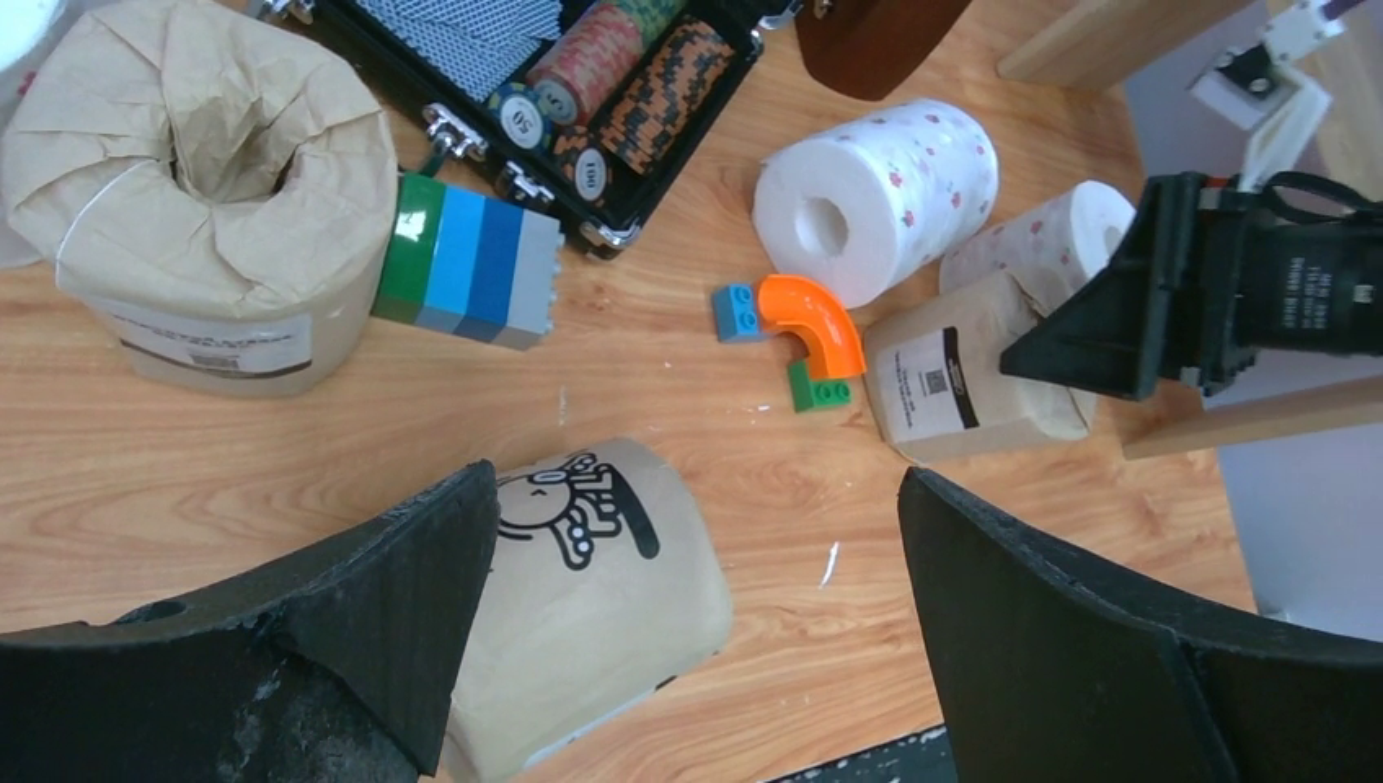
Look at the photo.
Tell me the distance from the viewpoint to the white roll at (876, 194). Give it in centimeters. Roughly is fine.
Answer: About 39cm
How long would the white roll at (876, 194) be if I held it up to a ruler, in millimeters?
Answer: About 155mm
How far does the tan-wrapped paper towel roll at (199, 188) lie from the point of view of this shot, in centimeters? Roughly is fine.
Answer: About 23cm
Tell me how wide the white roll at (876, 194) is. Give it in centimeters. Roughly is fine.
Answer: About 9cm
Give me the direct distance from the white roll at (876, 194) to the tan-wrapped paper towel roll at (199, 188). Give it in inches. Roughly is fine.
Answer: About 12in
